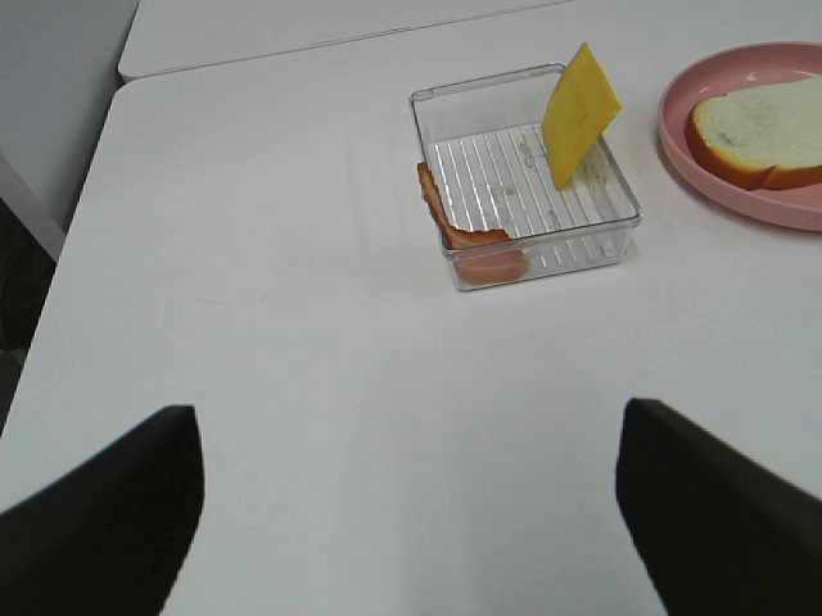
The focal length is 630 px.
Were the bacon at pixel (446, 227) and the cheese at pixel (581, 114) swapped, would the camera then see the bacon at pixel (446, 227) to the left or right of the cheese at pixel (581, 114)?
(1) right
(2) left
(1) right
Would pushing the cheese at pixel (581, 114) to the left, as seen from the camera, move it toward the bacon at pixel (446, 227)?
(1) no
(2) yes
(2) yes
